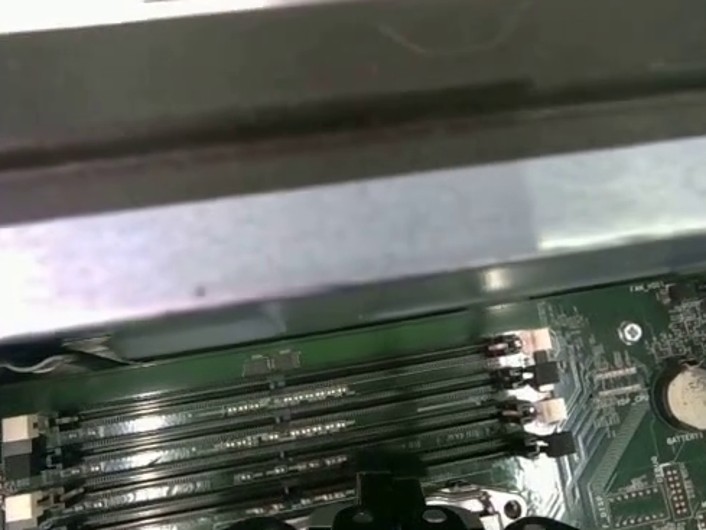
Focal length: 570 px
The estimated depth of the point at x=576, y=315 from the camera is 19.3cm.
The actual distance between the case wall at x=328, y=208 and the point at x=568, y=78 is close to 1.9cm.
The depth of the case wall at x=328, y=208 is 3.6cm.
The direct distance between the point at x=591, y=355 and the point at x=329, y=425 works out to 9.0cm.
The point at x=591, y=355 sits 19.1cm from the camera.
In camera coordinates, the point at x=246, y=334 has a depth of 17.5cm.
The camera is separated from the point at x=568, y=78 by 3.8cm.
